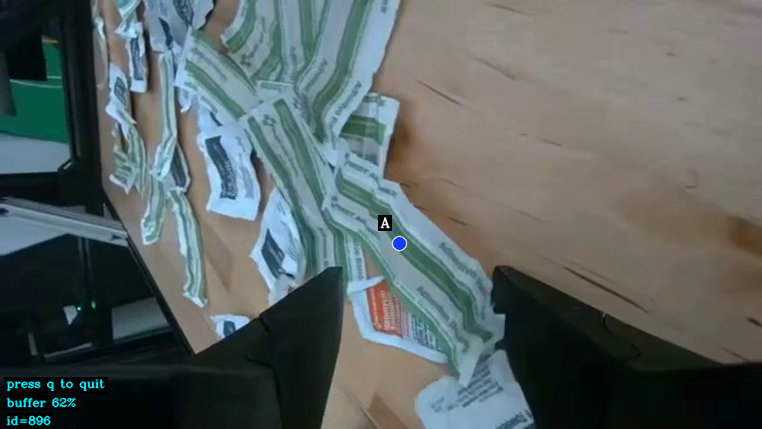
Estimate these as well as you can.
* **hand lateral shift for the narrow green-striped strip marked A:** Left 0.3 inches.
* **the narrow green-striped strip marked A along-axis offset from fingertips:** 0.8 inches.
